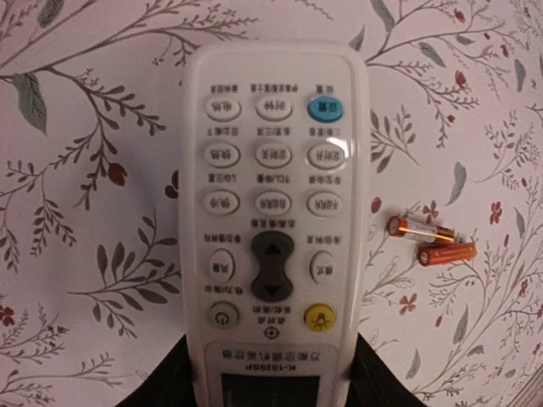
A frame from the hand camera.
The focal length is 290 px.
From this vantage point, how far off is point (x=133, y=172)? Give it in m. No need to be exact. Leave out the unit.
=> 0.11
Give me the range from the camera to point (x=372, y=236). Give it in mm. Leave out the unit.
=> 138
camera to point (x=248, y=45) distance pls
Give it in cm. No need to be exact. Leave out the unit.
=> 6
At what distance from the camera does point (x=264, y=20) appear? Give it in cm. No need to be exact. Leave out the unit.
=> 12
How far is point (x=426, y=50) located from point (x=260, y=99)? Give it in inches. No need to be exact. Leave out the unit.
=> 5
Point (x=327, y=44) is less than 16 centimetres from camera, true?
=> Yes.
